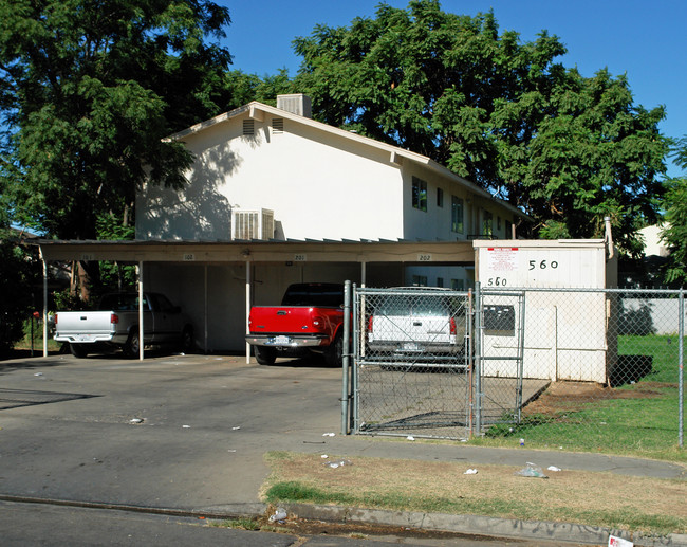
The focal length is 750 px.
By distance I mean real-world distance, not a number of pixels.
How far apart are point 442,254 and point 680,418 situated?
9538 mm

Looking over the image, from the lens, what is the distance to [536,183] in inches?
1300

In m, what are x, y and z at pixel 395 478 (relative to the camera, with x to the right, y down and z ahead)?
(0.52, 2.02, 7.40)

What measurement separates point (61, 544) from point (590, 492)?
4587mm

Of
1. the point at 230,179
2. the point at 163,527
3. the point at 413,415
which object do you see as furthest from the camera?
the point at 230,179

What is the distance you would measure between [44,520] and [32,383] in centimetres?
921

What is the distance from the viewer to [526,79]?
1373 inches

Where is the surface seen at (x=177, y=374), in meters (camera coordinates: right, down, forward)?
(-3.78, 2.28, 17.03)

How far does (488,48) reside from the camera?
34000 millimetres

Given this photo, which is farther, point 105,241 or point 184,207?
point 184,207

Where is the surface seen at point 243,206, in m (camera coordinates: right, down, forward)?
(-3.18, -2.12, 23.88)

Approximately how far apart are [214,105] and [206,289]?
952 cm

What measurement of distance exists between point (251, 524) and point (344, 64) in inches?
1171

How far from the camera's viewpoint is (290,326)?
17.7 m

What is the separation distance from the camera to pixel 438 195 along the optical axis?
85.1 ft

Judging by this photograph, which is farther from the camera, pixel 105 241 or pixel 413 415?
pixel 105 241

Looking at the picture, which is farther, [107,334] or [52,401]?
[107,334]

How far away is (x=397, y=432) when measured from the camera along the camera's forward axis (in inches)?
389

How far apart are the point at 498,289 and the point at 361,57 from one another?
27908mm

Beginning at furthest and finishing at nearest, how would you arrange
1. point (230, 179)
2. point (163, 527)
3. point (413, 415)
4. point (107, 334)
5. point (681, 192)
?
point (681, 192) > point (230, 179) > point (107, 334) > point (413, 415) > point (163, 527)

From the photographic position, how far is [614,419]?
11.2 m

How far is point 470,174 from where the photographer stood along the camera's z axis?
34.7 meters

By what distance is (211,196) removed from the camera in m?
24.3
